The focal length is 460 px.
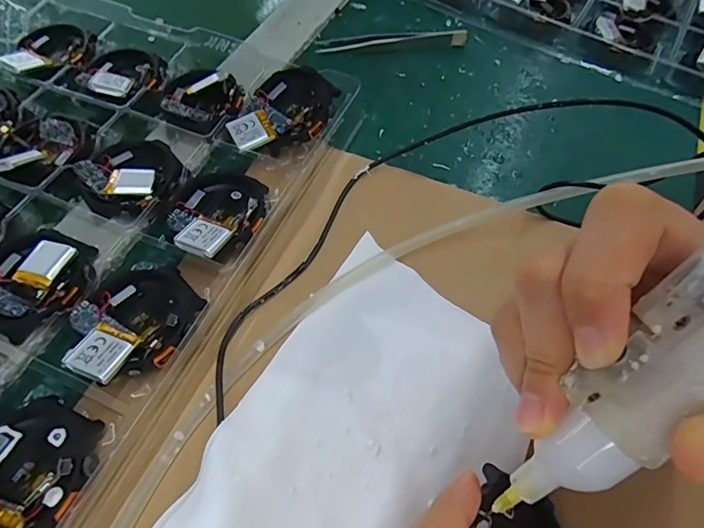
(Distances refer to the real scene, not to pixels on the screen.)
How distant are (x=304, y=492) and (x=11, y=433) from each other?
11.7cm

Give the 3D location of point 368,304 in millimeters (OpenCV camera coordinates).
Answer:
(8, 20, 225)

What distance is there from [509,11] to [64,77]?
1.053ft

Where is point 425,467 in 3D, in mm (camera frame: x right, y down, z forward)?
(30, 82, 187)

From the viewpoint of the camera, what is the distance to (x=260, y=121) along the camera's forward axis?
26.5cm

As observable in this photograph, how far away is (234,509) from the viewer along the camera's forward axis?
0.565 feet

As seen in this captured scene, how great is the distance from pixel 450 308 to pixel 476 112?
0.519 ft

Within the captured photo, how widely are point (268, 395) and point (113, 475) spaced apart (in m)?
0.07

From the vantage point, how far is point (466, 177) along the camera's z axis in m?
0.28

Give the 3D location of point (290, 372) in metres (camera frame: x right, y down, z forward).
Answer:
(-0.027, 0.048, 0.203)

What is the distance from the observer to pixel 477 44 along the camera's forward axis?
0.36 m

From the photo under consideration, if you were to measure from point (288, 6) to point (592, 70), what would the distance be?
0.783 ft

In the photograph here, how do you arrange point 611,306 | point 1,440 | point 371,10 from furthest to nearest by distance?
1. point 371,10
2. point 1,440
3. point 611,306

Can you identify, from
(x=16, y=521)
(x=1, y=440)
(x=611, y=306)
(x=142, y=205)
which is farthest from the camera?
(x=142, y=205)

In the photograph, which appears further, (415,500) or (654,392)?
(415,500)

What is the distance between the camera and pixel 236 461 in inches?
7.05

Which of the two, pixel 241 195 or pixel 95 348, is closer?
pixel 95 348

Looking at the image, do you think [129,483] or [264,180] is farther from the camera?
[264,180]

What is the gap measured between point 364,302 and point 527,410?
0.10 metres

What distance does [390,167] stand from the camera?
0.28m

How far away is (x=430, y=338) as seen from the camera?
0.22 metres

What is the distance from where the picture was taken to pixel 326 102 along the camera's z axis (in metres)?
0.27

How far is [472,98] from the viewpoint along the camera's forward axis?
32.3cm
